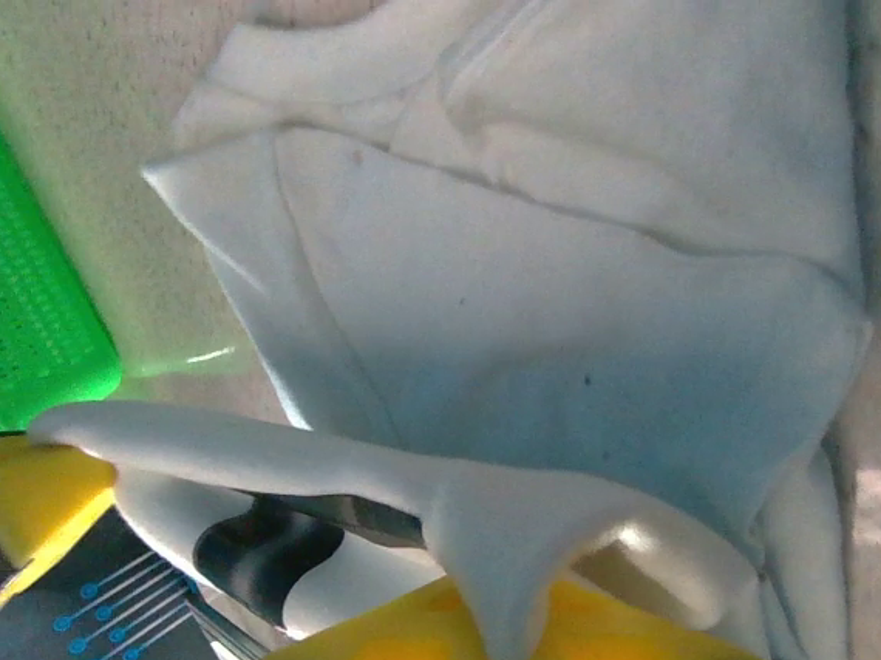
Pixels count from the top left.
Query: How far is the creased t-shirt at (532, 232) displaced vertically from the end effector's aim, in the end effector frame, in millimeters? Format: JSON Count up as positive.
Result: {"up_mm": 34}
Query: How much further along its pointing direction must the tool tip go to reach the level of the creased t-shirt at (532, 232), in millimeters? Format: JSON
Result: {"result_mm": 99}
